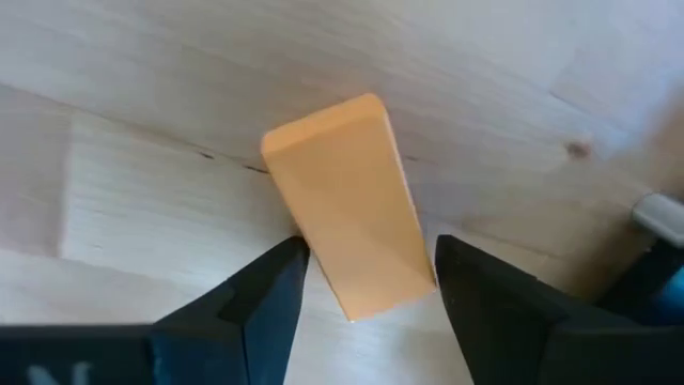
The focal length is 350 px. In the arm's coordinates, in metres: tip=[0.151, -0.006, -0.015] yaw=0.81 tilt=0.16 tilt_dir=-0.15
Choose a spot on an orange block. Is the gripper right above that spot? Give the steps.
Orange block: pixel (342, 199)
Going straight down, the gripper lands at: (374, 250)
Offset right in the image ≈ -0.012 m
Offset up in the image ≈ 0.024 m
Image right, in the arm's axes = (cos(yaw), sin(yaw)) = (cos(0.81), sin(0.81)) = (0.689, 0.724)
Image up, in the arm's axes = (-sin(yaw), cos(yaw)) = (-0.724, 0.689)
Move = offset right × image right + offset up × image up = -0.012 × (0.689, 0.724) + 0.024 × (-0.724, 0.689) = (-0.026, 0.008) m
Goal = tip + move = (0.151, -0.006) + (-0.026, 0.008) = (0.125, 0.002) m
Distance to move = √((-0.026)² + 0.008²) = 0.027 m
Lined up (within 0.02 m)? 0.027 ≥ 0.02, so no
